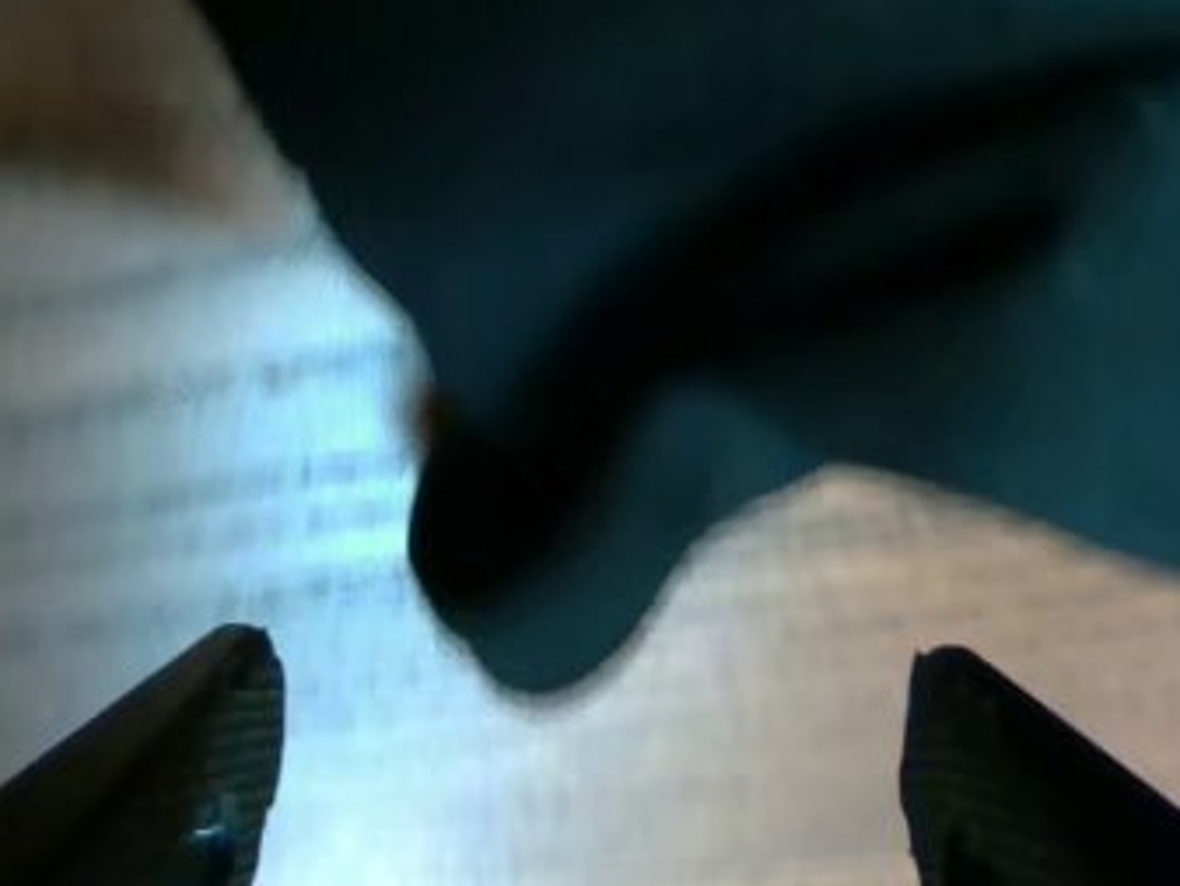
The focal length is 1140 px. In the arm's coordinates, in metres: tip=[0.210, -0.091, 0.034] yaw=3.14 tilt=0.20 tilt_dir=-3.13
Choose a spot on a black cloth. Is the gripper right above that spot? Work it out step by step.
Black cloth: pixel (975, 68)
Going straight down, the gripper lands at: (517, 396)
Offset right in the image: about 0.055 m
Offset up in the image: about 0.037 m
Image right, in the arm's axes = (cos(yaw), sin(yaw)) = (cos(3.14), sin(3.14)) = (-1.000, 0.002)
Image up, in the arm's axes = (-sin(yaw), cos(yaw)) = (-0.002, -1.000)
Move = offset right * image right + offset up * image up = 0.055 * (-1.000, 0.002) + 0.037 * (-0.002, -1.000) = (-0.055, -0.037) m
Goal = tip + move = (0.210, -0.091) + (-0.055, -0.037) = (0.155, -0.128) m
Length of the move = sqrt((-0.055)^2 + (-0.037)^2) = 0.066 m
Lined up (within 0.02 m)? 0.066 >= 0.02, so no
